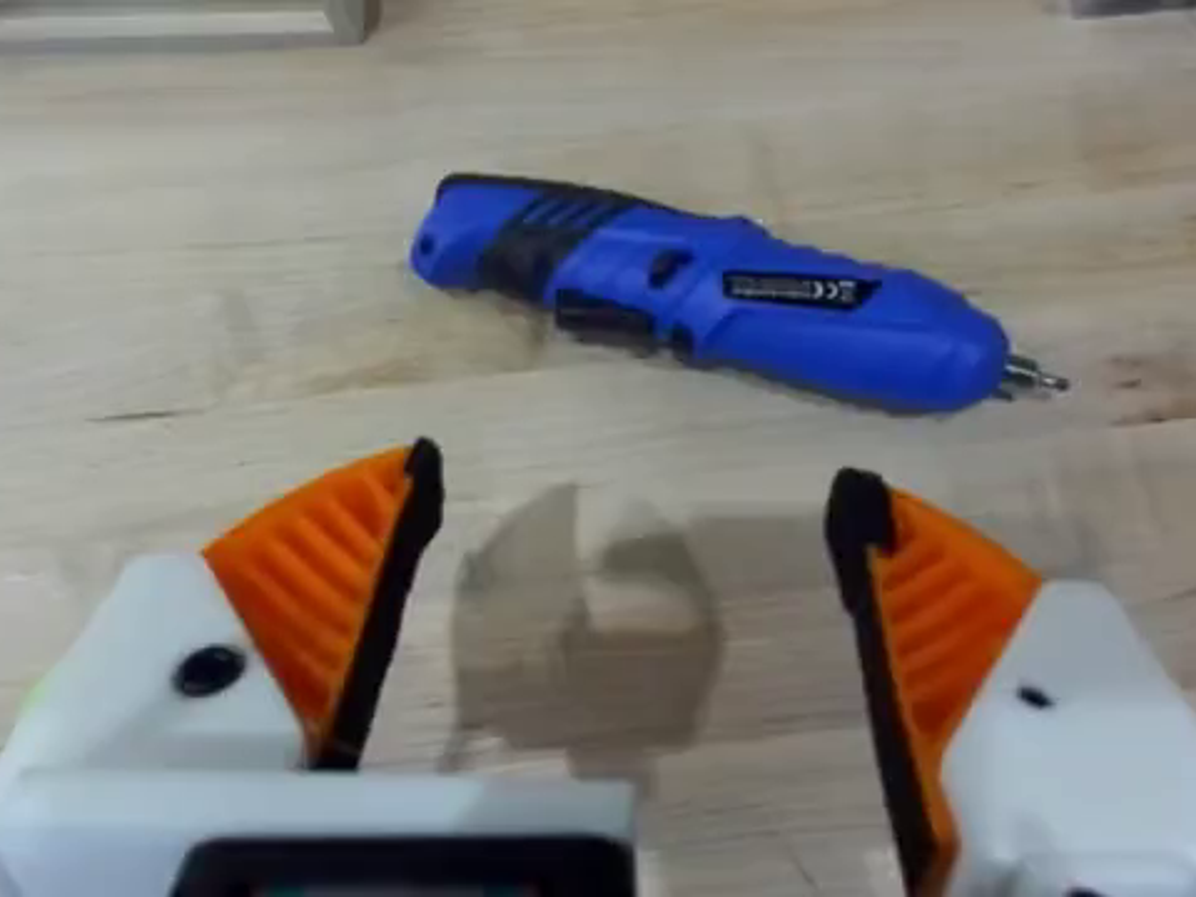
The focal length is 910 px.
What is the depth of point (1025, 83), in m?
0.355
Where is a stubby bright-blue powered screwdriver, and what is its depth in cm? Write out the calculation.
Location: (649, 275)
Edges: (423, 221), (1037, 365)
Apparent size = sqrt((1037 - 423)^2 + (365 - 221)^2) = 631 px
Actual size: about 22.1 cm
Depth = focal length * actual size / apparent size = 910 * 22.1 / 631 = 31.9 cm
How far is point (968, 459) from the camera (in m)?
0.323
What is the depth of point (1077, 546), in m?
0.315
